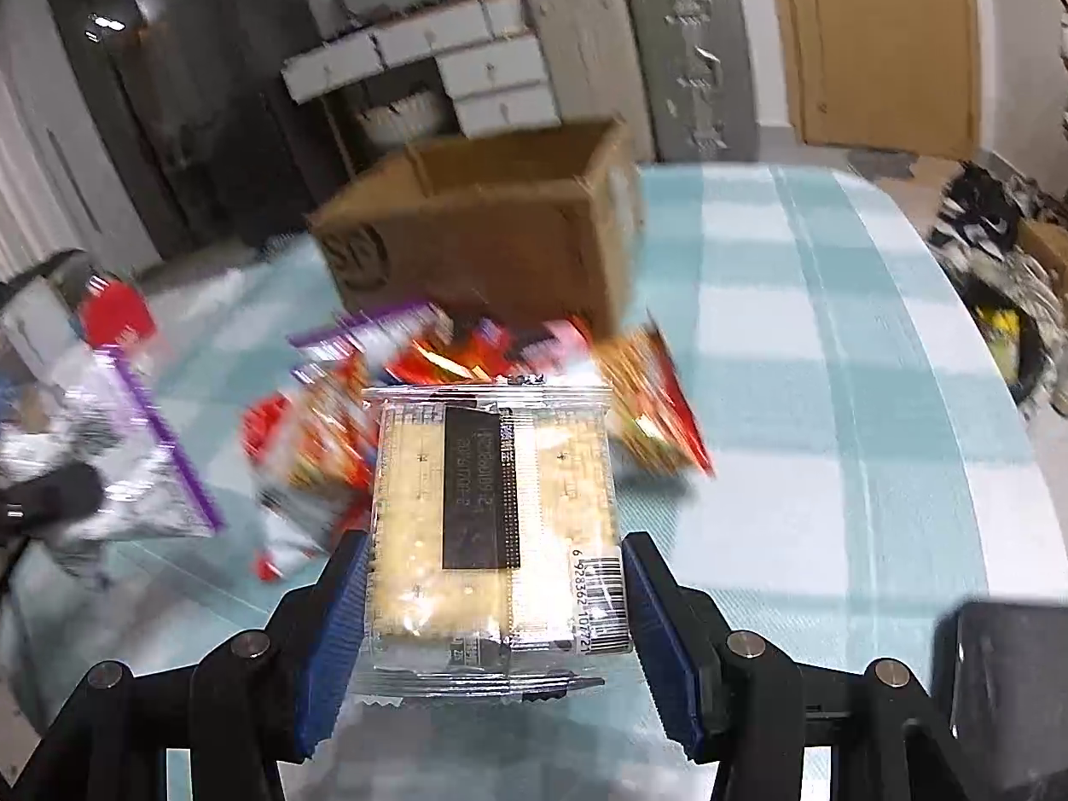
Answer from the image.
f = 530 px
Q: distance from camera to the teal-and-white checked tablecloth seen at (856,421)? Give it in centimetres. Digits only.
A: 21.6
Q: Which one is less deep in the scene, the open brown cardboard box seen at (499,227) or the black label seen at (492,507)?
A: black label
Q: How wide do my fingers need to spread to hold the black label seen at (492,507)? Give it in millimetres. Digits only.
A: 17
